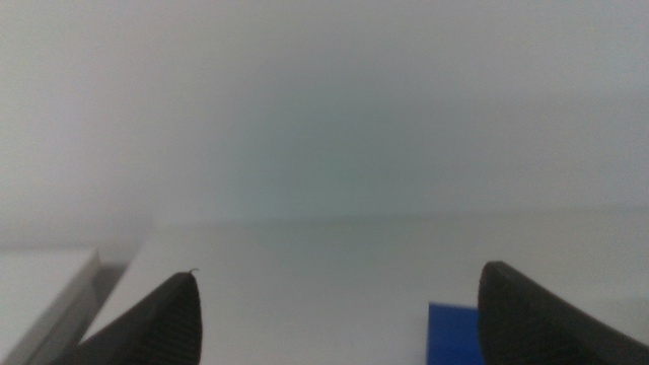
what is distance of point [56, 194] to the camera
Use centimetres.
62.5 cm
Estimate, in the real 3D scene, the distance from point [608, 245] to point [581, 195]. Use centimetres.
10.4 cm
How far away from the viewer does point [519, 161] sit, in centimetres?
63.4 cm
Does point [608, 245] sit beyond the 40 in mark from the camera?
nope
